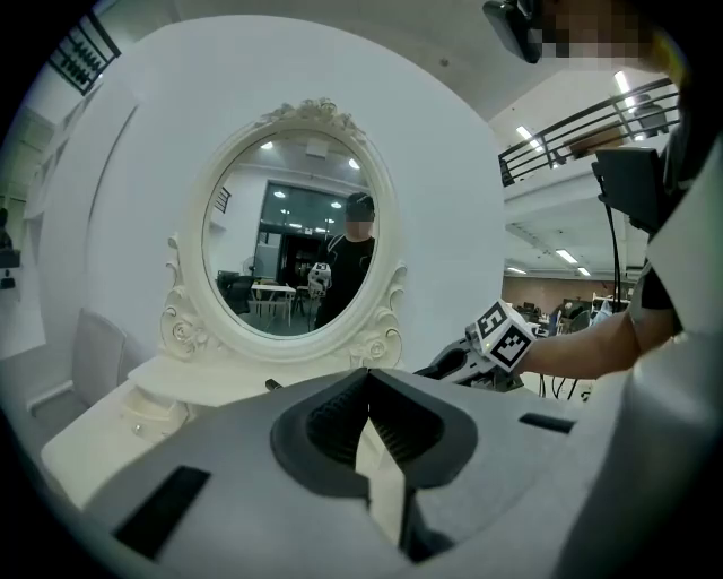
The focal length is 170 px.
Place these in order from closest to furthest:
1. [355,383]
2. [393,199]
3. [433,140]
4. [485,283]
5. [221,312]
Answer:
1. [355,383]
2. [221,312]
3. [393,199]
4. [433,140]
5. [485,283]

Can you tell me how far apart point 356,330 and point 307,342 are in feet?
0.401

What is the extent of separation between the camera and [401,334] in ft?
1.601

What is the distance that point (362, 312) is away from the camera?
1.365 feet

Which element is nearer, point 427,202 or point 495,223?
point 427,202

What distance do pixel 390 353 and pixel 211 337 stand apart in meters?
0.470

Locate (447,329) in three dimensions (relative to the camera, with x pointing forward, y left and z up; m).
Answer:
(0.547, -0.290, -0.145)

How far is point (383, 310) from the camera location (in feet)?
1.445

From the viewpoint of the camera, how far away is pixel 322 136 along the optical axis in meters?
0.377

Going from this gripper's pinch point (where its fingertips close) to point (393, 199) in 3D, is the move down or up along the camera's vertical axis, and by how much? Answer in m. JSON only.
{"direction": "up", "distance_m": 0.288}

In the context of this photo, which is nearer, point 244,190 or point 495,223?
point 244,190

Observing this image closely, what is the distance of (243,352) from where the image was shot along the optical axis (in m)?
0.346

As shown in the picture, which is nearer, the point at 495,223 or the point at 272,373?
the point at 272,373

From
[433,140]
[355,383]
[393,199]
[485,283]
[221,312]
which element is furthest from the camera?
[485,283]

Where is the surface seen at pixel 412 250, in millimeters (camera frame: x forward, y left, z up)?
(482, -143, 109)

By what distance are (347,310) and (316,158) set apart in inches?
16.58

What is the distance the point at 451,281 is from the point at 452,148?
516 mm

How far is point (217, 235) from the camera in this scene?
34.8 cm

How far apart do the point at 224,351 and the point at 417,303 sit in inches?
21.32

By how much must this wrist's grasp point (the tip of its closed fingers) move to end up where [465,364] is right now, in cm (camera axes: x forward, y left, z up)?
(14.0, -16.5, -7.7)

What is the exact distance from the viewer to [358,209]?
432mm

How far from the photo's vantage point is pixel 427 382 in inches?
3.30

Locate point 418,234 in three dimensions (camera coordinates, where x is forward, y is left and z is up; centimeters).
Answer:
(48.4, -16.3, 15.9)

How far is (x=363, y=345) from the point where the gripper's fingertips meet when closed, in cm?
33.8

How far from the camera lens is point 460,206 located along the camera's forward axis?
0.527 m

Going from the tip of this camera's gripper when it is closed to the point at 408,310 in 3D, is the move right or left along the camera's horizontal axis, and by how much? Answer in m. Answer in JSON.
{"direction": "right", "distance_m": 0.123}

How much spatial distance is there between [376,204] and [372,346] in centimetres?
37.5
